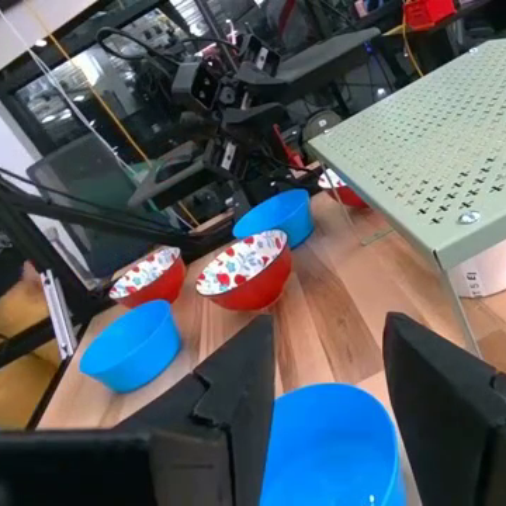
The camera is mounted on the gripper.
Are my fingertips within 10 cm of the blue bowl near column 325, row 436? no
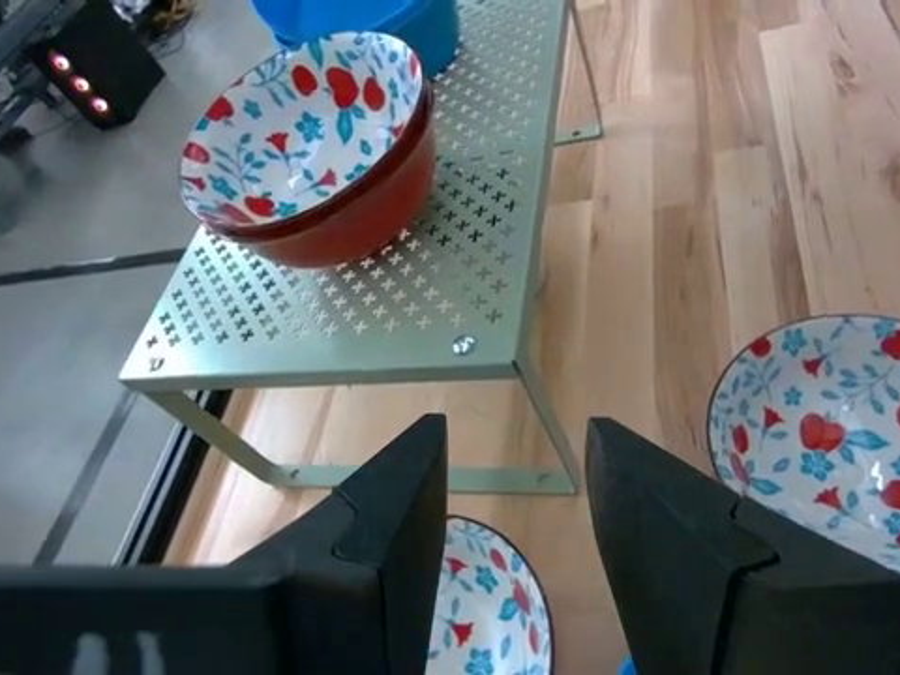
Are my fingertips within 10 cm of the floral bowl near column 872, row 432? no
